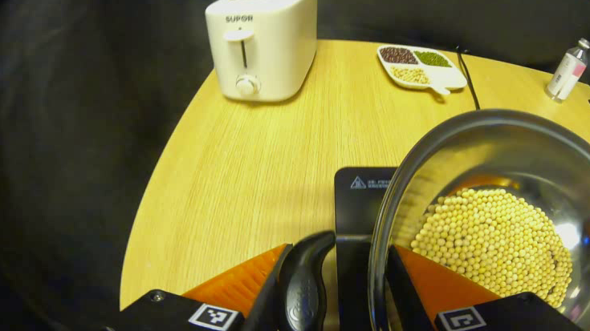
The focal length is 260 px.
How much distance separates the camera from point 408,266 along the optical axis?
11.2 cm

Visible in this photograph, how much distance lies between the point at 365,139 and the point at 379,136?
0.02 meters

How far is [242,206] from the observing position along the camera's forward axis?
0.28m

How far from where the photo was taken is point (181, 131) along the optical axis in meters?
0.37

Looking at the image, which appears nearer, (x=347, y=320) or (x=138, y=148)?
(x=347, y=320)

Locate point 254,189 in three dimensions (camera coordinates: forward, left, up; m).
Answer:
(0.293, 0.047, -0.032)

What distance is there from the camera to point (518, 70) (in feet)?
1.36

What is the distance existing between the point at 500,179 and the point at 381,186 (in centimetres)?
11.6

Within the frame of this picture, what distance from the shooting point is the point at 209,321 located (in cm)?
7.1

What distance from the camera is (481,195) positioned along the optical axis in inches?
7.16

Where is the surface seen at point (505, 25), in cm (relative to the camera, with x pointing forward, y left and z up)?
(35.5, -47.1, 36.9)

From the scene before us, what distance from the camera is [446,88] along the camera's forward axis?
0.36m

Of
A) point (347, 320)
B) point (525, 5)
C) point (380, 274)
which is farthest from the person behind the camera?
point (525, 5)

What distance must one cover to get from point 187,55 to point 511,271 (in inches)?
26.68

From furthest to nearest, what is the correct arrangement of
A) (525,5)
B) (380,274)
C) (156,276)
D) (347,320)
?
(525,5), (156,276), (347,320), (380,274)

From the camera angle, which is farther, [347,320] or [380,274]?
[347,320]

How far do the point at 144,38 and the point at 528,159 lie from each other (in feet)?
1.98

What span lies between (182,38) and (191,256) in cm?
49.3

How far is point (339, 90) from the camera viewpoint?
1.288 feet

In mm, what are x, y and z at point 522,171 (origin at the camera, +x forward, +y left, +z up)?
(171, -211, -13)

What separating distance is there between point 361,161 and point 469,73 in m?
0.36

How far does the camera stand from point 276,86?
35.4cm
